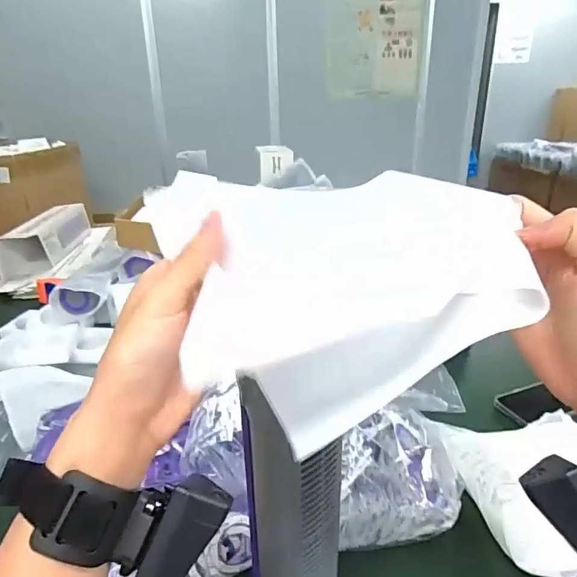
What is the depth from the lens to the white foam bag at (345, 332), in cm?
25.8
